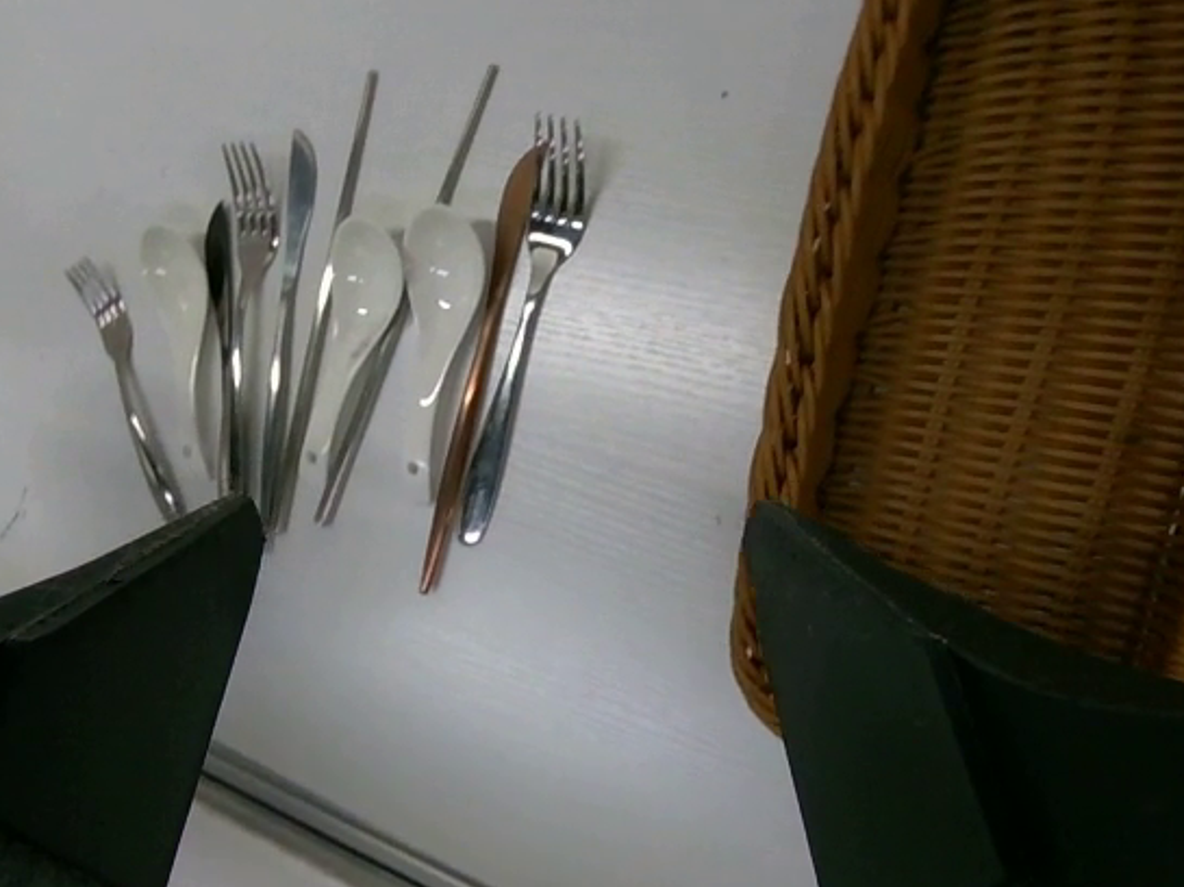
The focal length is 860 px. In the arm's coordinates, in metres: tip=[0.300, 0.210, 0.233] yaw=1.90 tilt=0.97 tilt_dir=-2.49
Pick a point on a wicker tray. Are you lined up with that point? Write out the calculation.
Wicker tray: at (987, 407)
Going straight down, the gripper lands at: (740, 469)
Error right in the picture ≈ 0.088 m
Error up in the picture ≈ 0.024 m
Picture right, in the arm's axes = (cos(yaw), sin(yaw)) = (cos(1.90), sin(1.90)) = (-0.323, 0.946)
Picture up, in the arm's axes = (-sin(yaw), cos(yaw)) = (-0.946, -0.323)
Move = error right × picture right + error up × picture up = 0.088 × (-0.323, 0.946) + 0.024 × (-0.946, -0.323) = (-0.051, 0.075) m
New position = tip + move = (0.300, 0.210) + (-0.051, 0.075) = (0.249, 0.285) m
Length of the move = √((-0.051)² + 0.075²) = 0.091 m
Lined up (within 0.02 m)? 0.091 ≥ 0.02, so no
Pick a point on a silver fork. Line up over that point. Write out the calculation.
Silver fork: at (255, 201)
Going straight down, the gripper lands at: (740, 469)
Error right in the picture ≈ -0.246 m
Error up in the picture ≈ 0.131 m
Picture right, in the arm's axes = (cos(yaw), sin(yaw)) = (cos(1.90), sin(1.90)) = (-0.323, 0.946)
Picture up, in the arm's axes = (-sin(yaw), cos(yaw)) = (-0.946, -0.323)
Move = error right × picture right + error up × picture up = -0.246 × (-0.323, 0.946) + 0.131 × (-0.946, -0.323) = (-0.044, -0.275) m
New position = tip + move = (0.300, 0.210) + (-0.044, -0.275) = (0.256, -0.065) m
Length of the move = √((-0.044)² + (-0.275)²) = 0.278 m
Already lined up (within 0.02 m)? 0.278 ≥ 0.02, so no
